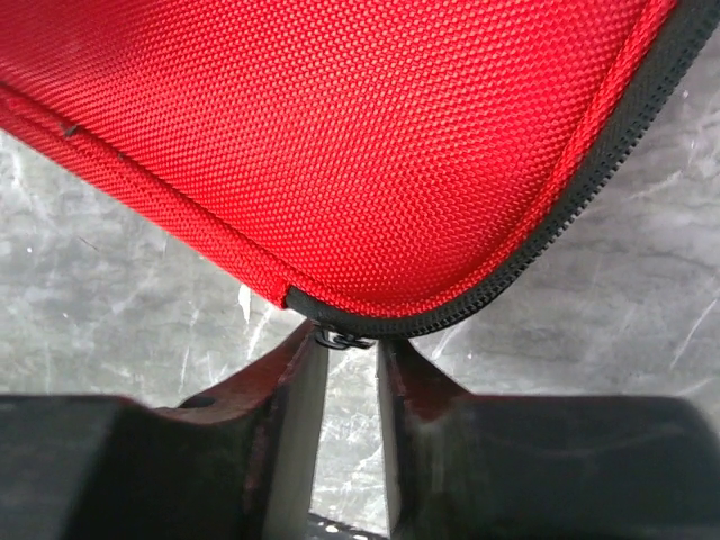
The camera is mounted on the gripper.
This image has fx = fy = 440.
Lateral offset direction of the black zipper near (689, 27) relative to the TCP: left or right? right
